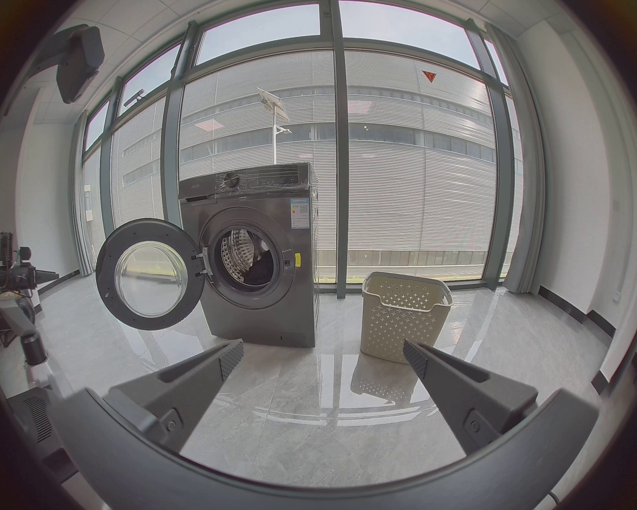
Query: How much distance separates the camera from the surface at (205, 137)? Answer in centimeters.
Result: 109.3 centimeters
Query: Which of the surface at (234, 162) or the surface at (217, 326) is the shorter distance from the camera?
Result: The surface at (217, 326)
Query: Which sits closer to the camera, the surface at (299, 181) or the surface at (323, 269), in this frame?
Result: The surface at (299, 181)
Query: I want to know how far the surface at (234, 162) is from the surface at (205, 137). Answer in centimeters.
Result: 39.0 centimeters
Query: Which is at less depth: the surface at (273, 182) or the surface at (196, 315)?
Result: The surface at (273, 182)
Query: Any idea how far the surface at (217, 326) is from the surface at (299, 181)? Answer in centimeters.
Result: 81.3 centimeters
